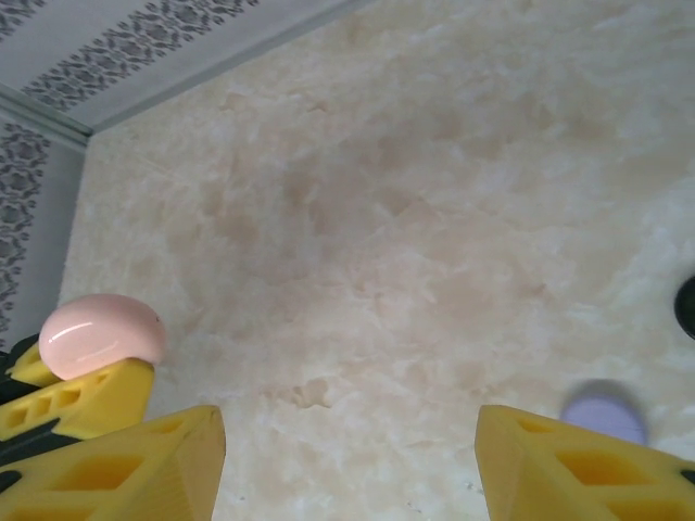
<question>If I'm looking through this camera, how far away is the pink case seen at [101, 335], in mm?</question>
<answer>The pink case seen at [101, 335] sits 175 mm from the camera.</answer>
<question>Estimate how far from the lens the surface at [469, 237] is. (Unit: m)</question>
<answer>Along the camera's viewing axis, the surface at [469, 237] is 0.357 m out.</answer>
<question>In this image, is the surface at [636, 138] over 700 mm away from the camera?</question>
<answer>No</answer>
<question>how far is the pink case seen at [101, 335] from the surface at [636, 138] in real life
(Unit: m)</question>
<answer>Between the surface at [636, 138] and the pink case seen at [101, 335], the distance is 0.361 m.</answer>
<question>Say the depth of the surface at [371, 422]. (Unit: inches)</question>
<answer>The estimated depth of the surface at [371, 422] from the camera is 14.3 in.</answer>
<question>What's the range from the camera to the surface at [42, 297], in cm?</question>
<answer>The surface at [42, 297] is at a depth of 73.7 cm.</answer>
